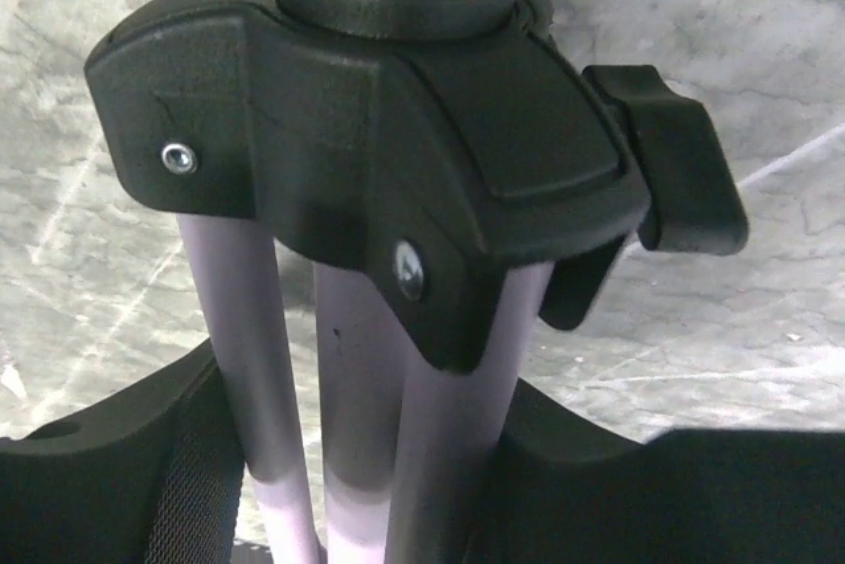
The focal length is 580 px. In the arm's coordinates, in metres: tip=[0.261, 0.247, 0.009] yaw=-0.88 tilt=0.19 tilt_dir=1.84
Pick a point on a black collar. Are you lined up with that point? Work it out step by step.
Black collar: at (393, 154)
Going straight down, the gripper lands at: (349, 304)
Gap right in the image ~ 0.017 m
Gap up in the image ~ 0.085 m
Image right, in the arm's axes = (cos(yaw), sin(yaw)) = (cos(-0.88), sin(-0.88)) = (0.637, -0.771)
Image up, in the arm's axes = (-sin(yaw), cos(yaw)) = (0.771, 0.637)
Move = gap right * image right + gap up * image up = 0.017 * (0.637, -0.771) + 0.085 * (0.771, 0.637) = (0.076, 0.041) m
Target = tip + move = (0.261, 0.247) + (0.076, 0.041) = (0.337, 0.288) m
Length of the move = sqrt(0.076**2 + 0.041**2) = 0.086 m
Lined up (within 0.02 m)? 0.086 >= 0.02, so no
